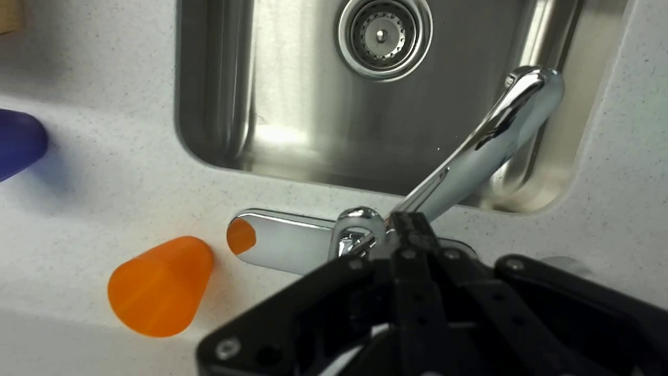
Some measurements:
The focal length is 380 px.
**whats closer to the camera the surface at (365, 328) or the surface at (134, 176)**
surface at (365, 328)

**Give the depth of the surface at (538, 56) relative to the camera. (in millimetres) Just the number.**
443

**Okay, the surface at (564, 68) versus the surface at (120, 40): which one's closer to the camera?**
surface at (120, 40)

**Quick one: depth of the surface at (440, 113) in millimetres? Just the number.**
492

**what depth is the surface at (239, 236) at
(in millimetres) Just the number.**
388

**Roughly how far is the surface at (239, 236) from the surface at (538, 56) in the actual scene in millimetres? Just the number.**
392

